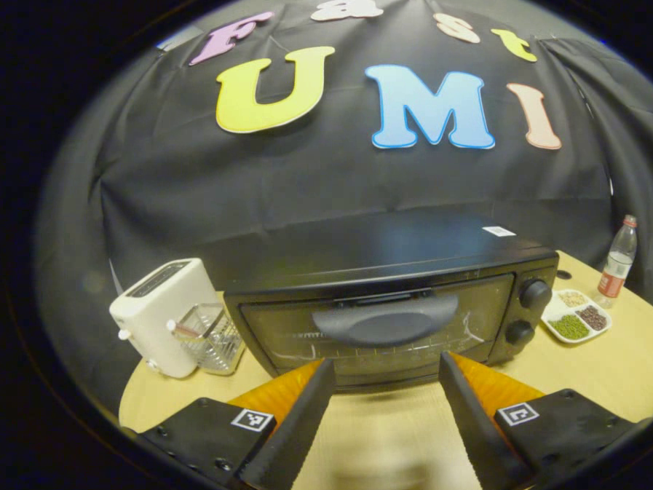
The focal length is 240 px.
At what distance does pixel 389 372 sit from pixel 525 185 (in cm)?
67.0

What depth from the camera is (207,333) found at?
290mm

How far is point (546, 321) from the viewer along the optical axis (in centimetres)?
24.7

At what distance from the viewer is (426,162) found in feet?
1.633

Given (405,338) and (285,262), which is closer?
(405,338)

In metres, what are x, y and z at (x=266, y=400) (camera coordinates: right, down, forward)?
(-0.035, 0.083, 0.086)

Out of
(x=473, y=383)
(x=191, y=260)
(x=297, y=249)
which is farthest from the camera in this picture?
(x=191, y=260)

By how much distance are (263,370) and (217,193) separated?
0.465 metres

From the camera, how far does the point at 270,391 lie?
96 mm

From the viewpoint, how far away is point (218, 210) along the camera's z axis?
55.0 centimetres

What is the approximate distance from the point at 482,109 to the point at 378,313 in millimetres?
681

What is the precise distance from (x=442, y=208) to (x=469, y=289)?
1.359ft

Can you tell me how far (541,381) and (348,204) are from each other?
0.554 m

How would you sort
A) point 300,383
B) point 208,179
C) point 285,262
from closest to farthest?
point 300,383 < point 285,262 < point 208,179

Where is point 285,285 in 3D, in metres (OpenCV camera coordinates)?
(-0.036, 0.038, 0.193)

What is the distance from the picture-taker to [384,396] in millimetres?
240

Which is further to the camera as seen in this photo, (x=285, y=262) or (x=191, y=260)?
(x=191, y=260)

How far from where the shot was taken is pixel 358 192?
53.1cm

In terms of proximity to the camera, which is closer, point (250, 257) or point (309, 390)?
point (309, 390)

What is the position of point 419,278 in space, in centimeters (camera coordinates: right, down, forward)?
(7.4, 3.1, 17.4)

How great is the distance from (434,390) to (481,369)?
200 mm

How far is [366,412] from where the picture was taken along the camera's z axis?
22.1 centimetres

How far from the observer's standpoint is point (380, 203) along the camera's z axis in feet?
1.757
